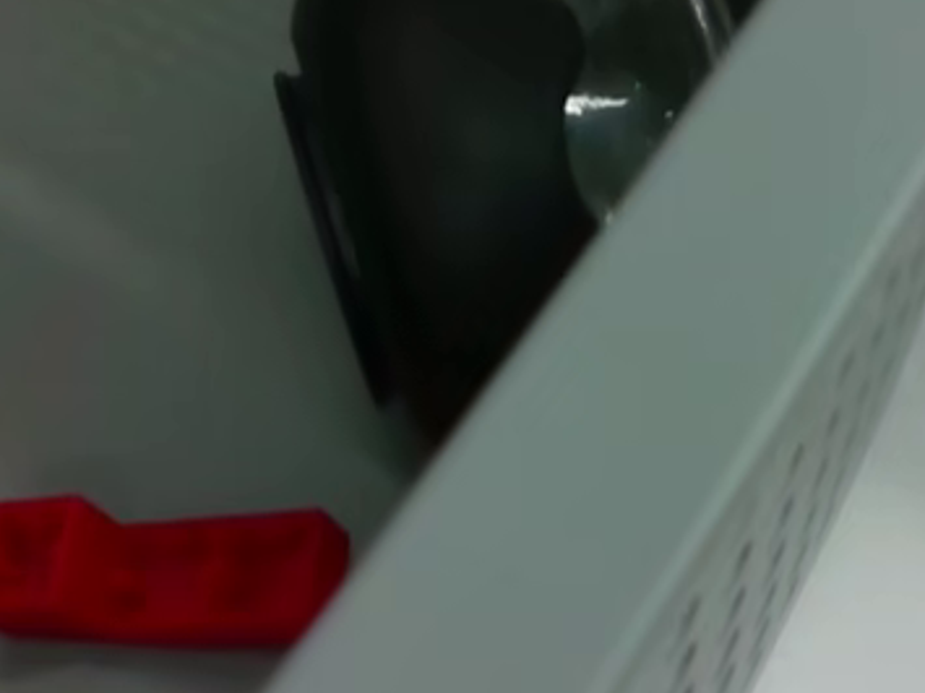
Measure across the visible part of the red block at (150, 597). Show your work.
Actual span ~ 1.6 cm
Edges: (148, 647), (155, 522)
Apparent span = sqrt((155 - 148)**2 + (647 - 522)**2) = 125 px
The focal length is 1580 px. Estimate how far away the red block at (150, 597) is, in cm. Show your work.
Depth = focal length * actual span / apparent span = 1580 * 1.6 / 125 = 20.2 cm
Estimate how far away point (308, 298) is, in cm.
24.0
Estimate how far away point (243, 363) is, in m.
0.235
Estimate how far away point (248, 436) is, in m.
0.230
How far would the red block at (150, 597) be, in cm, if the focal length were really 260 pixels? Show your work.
Depth = focal length * actual span / apparent span = 260 * 1.6 / 125 = 3.3 cm
